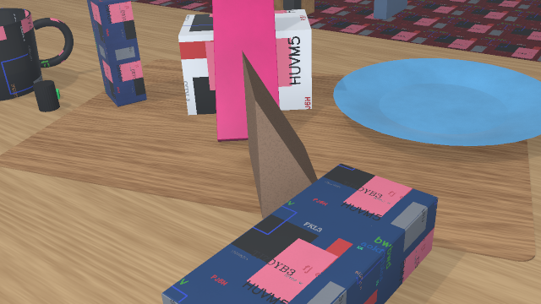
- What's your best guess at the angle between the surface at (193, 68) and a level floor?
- around 90 degrees
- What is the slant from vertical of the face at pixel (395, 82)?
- around 69 degrees
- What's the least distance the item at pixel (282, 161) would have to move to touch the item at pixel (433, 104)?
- around 49 millimeters
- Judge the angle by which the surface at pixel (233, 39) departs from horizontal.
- around 53 degrees
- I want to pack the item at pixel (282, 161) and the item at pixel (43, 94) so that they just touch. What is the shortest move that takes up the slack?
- around 234 millimeters
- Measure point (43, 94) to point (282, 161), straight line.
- around 317 millimeters
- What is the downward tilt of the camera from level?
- around 29 degrees
